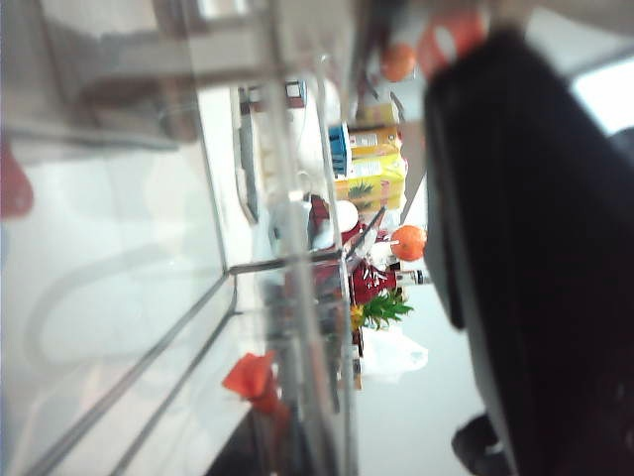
The surface at <45, 338> sits 14.0 cm from the camera.
The surface at <84, 300> sits deeper in the scene than the surface at <544, 80>, by 10.2 cm.
In this image, the depth of the surface at <108, 273> is roughly 17.7 cm.
Between the surface at <122, 249> and the surface at <43, 257>, the greater distance from the camera belongs to the surface at <122, 249>.
Looking through the camera, the surface at <138, 250> is about 20.1 cm away.
